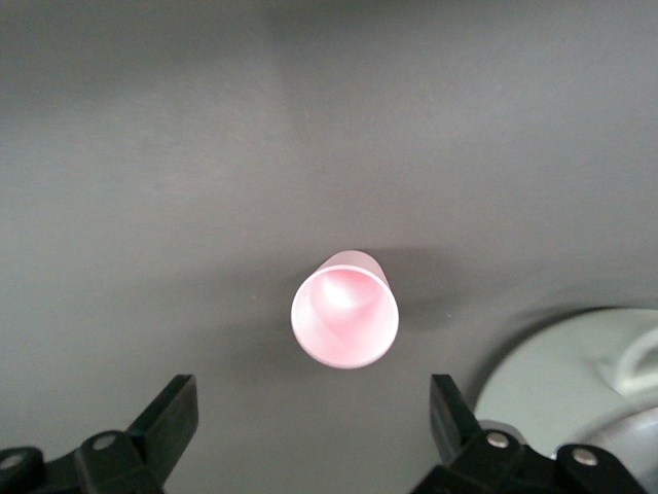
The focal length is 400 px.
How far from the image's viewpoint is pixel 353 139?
33.2cm

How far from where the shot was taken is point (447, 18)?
0.993ft

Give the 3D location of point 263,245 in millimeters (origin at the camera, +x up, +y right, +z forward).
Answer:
(3, -62, 362)

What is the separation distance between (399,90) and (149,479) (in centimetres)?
30.7

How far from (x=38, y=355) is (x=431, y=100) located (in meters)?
0.467

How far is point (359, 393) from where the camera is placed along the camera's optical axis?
0.388 metres

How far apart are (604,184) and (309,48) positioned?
261 mm

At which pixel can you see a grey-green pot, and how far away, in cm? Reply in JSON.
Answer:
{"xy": [559, 385], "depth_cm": 27.1}

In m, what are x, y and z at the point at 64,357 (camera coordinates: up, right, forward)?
(-0.115, -0.283, 0.416)

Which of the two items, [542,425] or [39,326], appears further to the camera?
[39,326]

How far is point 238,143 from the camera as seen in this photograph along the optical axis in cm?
34.3

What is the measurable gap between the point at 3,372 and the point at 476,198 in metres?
0.518

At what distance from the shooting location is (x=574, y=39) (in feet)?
0.973

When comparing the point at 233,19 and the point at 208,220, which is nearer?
the point at 233,19

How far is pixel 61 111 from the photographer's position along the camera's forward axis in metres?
0.354

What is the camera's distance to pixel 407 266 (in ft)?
1.155

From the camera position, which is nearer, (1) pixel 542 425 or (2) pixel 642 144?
(1) pixel 542 425

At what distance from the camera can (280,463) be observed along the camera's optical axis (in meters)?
0.418
